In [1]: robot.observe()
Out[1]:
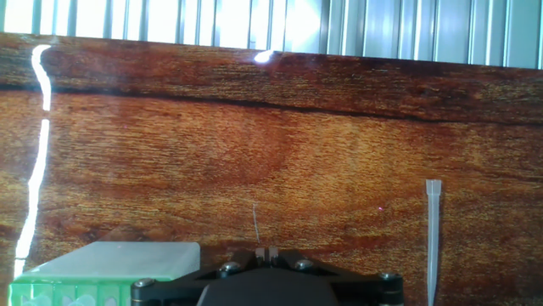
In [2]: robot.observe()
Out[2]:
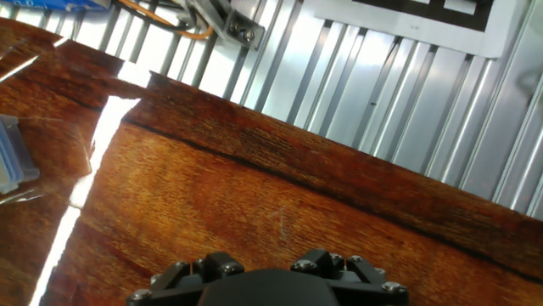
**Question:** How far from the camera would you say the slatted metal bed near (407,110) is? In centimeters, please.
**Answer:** 43.5cm

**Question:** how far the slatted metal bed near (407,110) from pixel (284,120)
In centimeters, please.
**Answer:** 14.0cm

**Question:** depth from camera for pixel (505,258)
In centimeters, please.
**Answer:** 42.3cm

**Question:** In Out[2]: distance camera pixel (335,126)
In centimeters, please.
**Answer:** 44.0cm

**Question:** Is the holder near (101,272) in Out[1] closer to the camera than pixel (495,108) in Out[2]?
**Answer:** yep

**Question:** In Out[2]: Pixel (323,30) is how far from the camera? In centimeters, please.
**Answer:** 44.2cm

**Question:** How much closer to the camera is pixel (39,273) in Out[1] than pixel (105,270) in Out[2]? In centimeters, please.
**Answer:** 15.0cm

